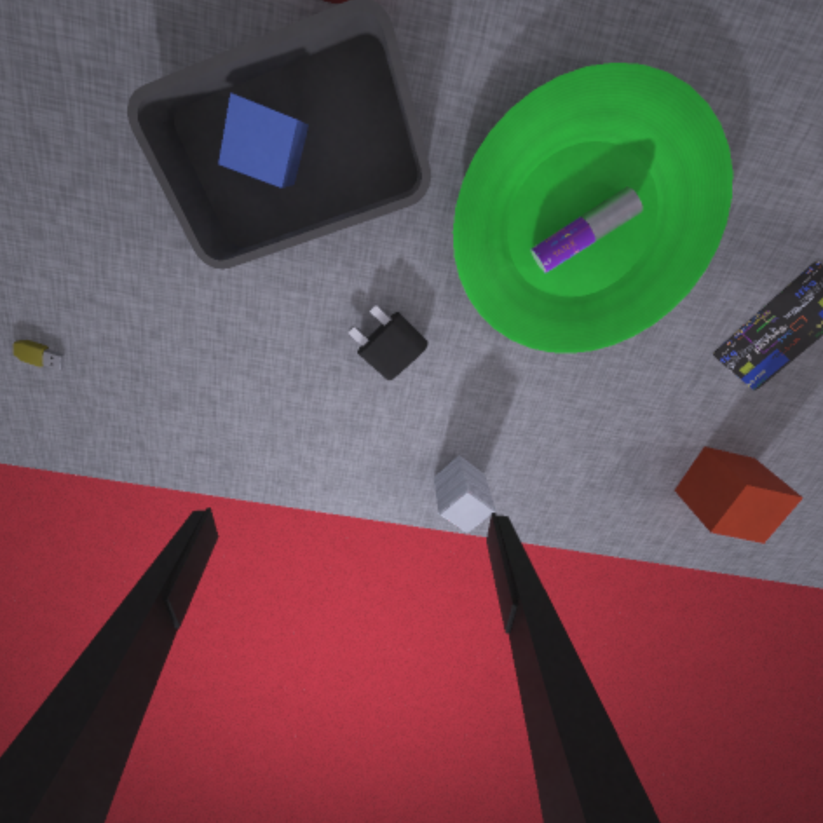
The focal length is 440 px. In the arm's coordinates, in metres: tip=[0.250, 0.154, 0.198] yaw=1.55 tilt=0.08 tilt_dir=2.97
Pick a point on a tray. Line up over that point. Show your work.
Tray: pixel (339, 147)
Going straight down, the gripper lands at: (376, 298)
Gap right in the picture ≈ -0.023 m
Gap up in the picture ≈ 0.094 m
Picture right, in the arm's axes = (cos(yaw), sin(yaw)) = (cos(1.55), sin(1.55)) = (0.021, 1.000)
Picture up, in the arm's axes = (-sin(yaw), cos(yaw)) = (-1.000, 0.021)
Move = gap right × picture right + gap up × picture up = -0.023 × (0.021, 1.000) + 0.094 × (-1.000, 0.021) = (-0.094, -0.021) m
Target = tip + move = (0.250, 0.154) + (-0.094, -0.021) = (0.156, 0.133) m
Length of the move = √((-0.094)² + (-0.021)²) = 0.096 m
Lined up already (within 0.02 m)? 0.096 ≥ 0.02, so no
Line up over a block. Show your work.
Block: pixel (462, 494)
Going straight down, the gripper lands at: (376, 298)
Gap right in the picture ≈ 0.066 m
Gap up in the picture ≈ -0.136 m
Picture right, in the arm's axes = (cos(yaw), sin(yaw)) = (cos(1.55), sin(1.55)) = (0.021, 1.000)
Picture up, in the arm's axes = (-sin(yaw), cos(yaw)) = (-1.000, 0.021)
Move = gap right × picture right + gap up × picture up = 0.066 × (0.021, 1.000) + (-0.136) × (-1.000, 0.021) = (0.137, 0.063) m
Target = tip + move = (0.250, 0.154) + (0.137, 0.063) = (0.387, 0.217) m
Length of the move = √(0.137² + 0.063²) = 0.151 m
Lined up already (within 0.02 m)? 0.151 ≥ 0.02, so no
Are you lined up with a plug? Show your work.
Plug: pixel (389, 344)
Going straight down, the gripper lands at: (376, 298)
Gap right in the picture ≈ 0.010 m
Gap up in the picture ≈ -0.027 m
Picture right, in the arm's axes = (cos(yaw), sin(yaw)) = (cos(1.55), sin(1.55)) = (0.021, 1.000)
Picture up, in the arm's axes = (-sin(yaw), cos(yaw)) = (-1.000, 0.021)
Move = gap right × picture right + gap up × picture up = 0.010 × (0.021, 1.000) + (-0.027) × (-1.000, 0.021) = (0.027, 0.009) m
Target = tip + move = (0.250, 0.154) + (0.027, 0.009) = (0.277, 0.163) m
Length of the move = √(0.027² + 0.009²) = 0.028 m
Lined up (within 0.02 m)? 0.028 ≥ 0.02, so no
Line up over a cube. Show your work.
Cube: pixel (262, 142)
Going straight down, the gripper lands at: (376, 298)
Gap right in the picture ≈ -0.059 m
Gap up in the picture ≈ 0.095 m
Picture right, in the arm's axes = (cos(yaw), sin(yaw)) = (cos(1.55), sin(1.55)) = (0.021, 1.000)
Picture up, in the arm's axes = (-sin(yaw), cos(yaw)) = (-1.000, 0.021)
Move = gap right × picture right + gap up × picture up = -0.059 × (0.021, 1.000) + 0.095 × (-1.000, 0.021) = (-0.096, -0.057) m
Target = tip + move = (0.250, 0.154) + (-0.096, -0.057) = (0.154, 0.097) m
Length of the move = √((-0.096)² + (-0.057)²) = 0.112 m
Lined up already (within 0.02 m)? 0.112 ≥ 0.02, so no
